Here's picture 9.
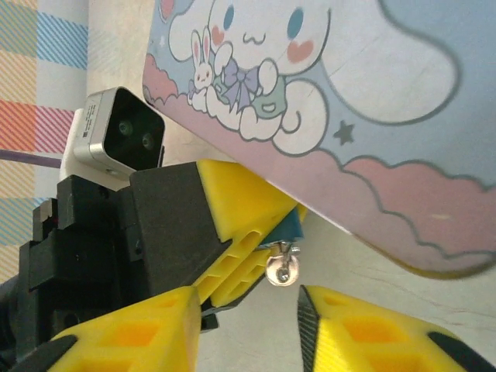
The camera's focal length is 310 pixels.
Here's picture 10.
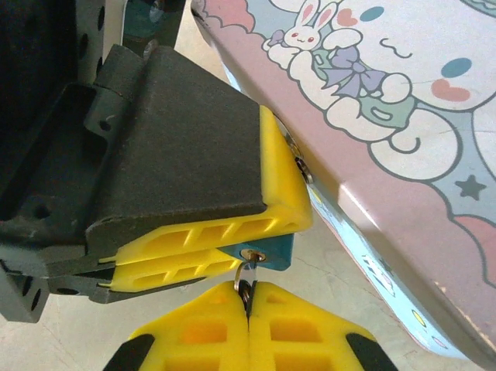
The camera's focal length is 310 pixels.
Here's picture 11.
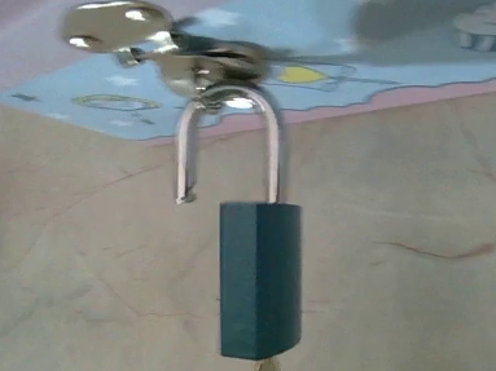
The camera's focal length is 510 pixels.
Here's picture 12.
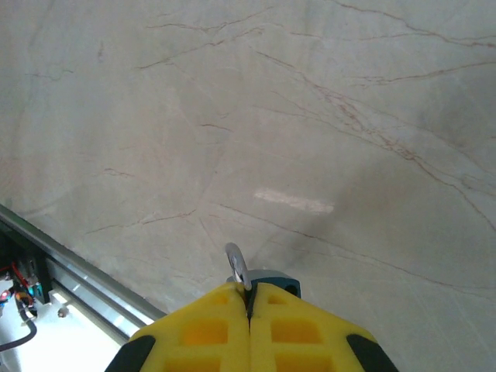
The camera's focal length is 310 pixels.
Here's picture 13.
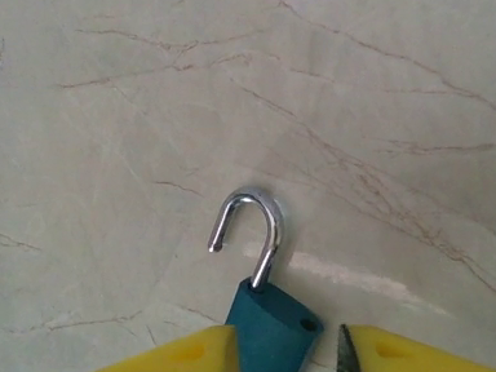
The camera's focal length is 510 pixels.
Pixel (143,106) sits 15.3 cm from the camera.
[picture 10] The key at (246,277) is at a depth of 9.2 cm.
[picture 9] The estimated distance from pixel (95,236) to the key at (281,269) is 7.9 cm.
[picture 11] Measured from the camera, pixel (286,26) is 8.3 cm away.
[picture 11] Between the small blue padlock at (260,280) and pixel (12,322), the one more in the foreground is the small blue padlock at (260,280).
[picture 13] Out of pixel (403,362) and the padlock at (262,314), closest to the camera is pixel (403,362).
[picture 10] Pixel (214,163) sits 6.9 cm from the camera.
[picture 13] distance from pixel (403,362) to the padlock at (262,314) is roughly 5.9 cm
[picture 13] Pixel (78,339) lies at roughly 19.3 cm from the camera.
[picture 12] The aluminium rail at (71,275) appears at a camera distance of 29.9 cm.
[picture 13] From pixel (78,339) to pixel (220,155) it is 10.0 cm.
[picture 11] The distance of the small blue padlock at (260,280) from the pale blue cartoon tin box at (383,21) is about 4.5 cm.
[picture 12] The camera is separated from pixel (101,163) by 20.6 cm.
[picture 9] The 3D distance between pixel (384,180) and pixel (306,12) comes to 5.2 cm.
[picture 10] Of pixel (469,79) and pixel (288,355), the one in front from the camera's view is pixel (288,355).
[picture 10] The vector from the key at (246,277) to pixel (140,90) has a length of 6.0 cm.
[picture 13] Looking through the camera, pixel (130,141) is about 15.9 cm away.
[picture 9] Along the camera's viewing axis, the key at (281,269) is 12.2 cm out.
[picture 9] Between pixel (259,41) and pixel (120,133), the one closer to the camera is pixel (259,41).
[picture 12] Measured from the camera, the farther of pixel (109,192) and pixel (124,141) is pixel (109,192).
